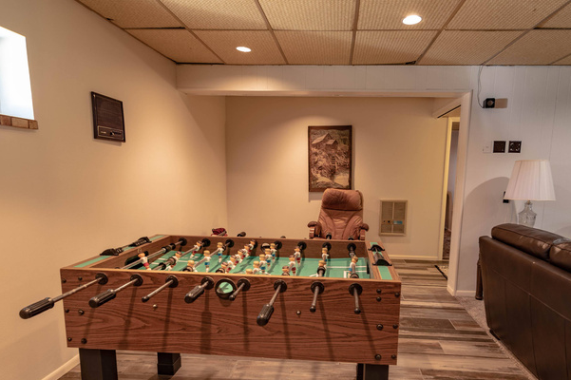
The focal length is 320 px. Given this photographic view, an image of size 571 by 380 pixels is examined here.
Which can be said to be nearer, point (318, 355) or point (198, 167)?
point (318, 355)

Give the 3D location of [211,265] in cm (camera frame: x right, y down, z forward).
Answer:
(-38, 43, 177)

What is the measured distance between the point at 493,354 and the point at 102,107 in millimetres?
3281

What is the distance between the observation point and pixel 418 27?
7.79 ft

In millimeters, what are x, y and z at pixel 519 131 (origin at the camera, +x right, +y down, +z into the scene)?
(2389, -569, 3031)

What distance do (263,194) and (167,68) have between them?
215 centimetres

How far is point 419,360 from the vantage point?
6.57ft

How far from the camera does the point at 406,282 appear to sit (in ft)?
11.6

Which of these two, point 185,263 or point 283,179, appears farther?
point 283,179

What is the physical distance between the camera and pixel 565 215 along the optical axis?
2988 mm

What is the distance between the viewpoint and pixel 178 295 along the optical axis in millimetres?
1386

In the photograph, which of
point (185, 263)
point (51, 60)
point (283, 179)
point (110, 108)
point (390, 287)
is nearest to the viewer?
point (390, 287)

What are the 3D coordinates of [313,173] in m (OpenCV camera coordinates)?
(0.47, -0.20, 4.77)

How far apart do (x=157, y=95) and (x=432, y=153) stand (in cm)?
352

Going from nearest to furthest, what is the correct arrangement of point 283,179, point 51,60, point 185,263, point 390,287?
point 390,287 < point 185,263 < point 51,60 < point 283,179

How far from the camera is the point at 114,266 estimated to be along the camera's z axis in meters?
1.67

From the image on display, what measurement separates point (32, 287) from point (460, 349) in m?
2.78

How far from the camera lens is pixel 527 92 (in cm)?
301

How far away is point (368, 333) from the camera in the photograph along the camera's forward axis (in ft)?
3.96

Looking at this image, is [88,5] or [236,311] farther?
[88,5]

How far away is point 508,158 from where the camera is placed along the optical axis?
3.07 meters

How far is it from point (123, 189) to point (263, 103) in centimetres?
273

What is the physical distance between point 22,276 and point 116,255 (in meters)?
0.61
